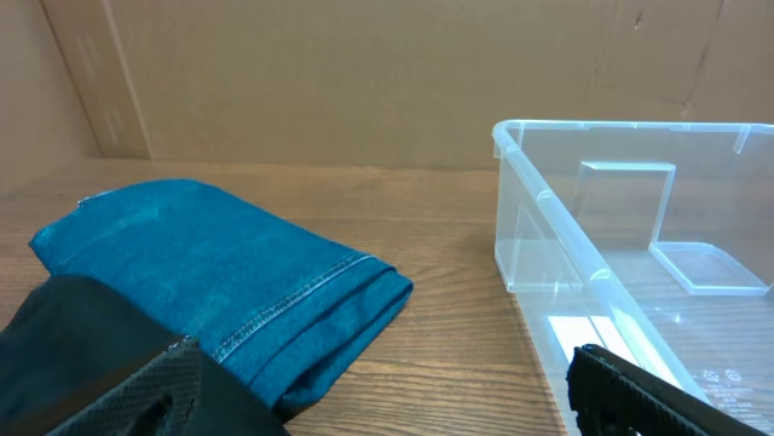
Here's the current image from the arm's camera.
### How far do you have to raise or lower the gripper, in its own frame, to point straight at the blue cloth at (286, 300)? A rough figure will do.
You'd move 11 cm down.

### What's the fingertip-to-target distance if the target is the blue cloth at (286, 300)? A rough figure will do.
Roughly 21 cm.

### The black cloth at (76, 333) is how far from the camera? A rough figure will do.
Close to 23 cm.

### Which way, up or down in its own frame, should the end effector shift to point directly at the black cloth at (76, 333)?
Move the gripper down.

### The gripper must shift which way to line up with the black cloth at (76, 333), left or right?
Left for the black cloth at (76, 333).

